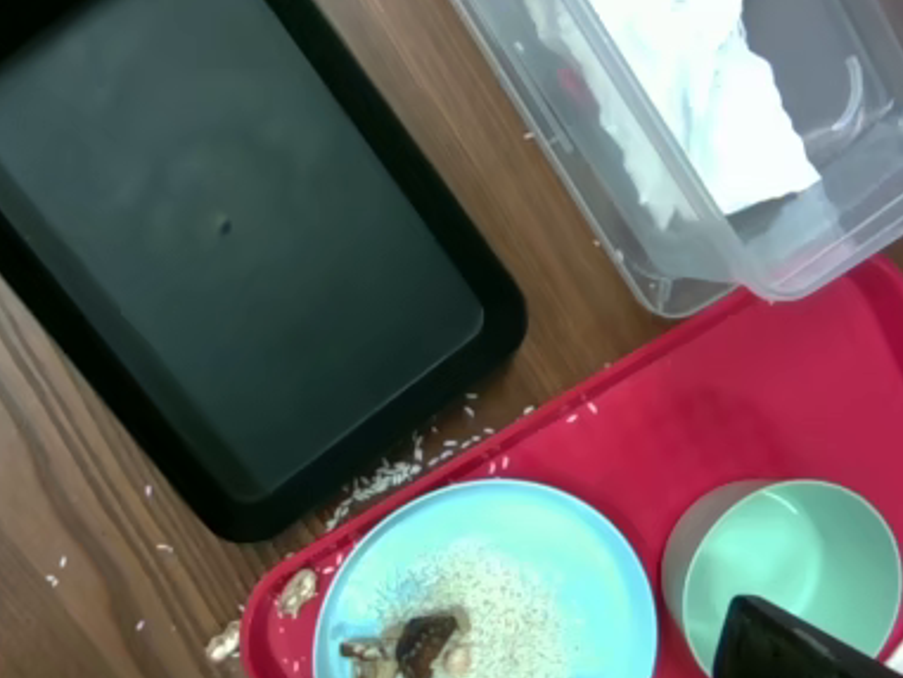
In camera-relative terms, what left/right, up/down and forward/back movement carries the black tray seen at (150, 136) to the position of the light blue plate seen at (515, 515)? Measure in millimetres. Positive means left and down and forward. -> [-190, 197, 27]
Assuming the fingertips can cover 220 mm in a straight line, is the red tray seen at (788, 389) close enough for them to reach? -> no
